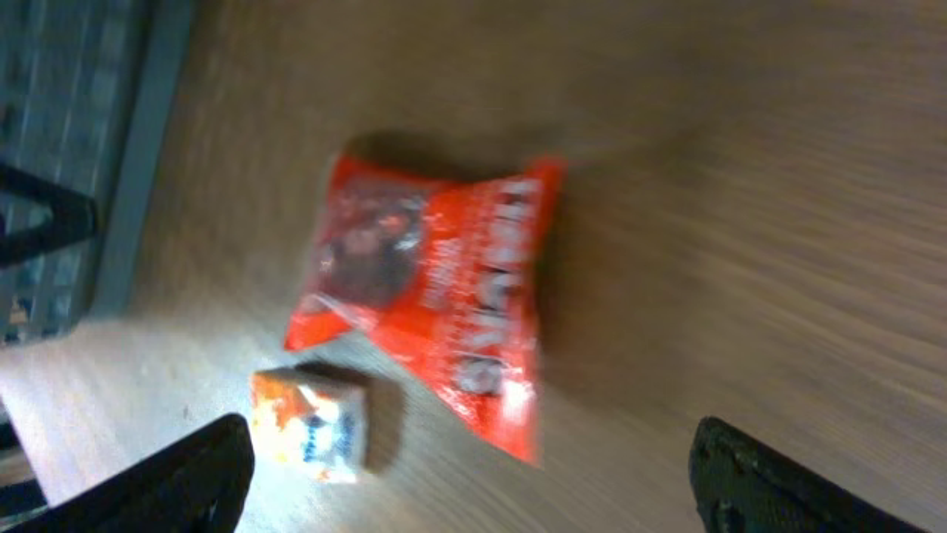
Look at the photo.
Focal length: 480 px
You're trying to reach the packet at (425, 246). Move left or right?
=> Left.
how far do I still have to push forward to be even with the packet at (425, 246)
=> Approximately 4.6 inches.
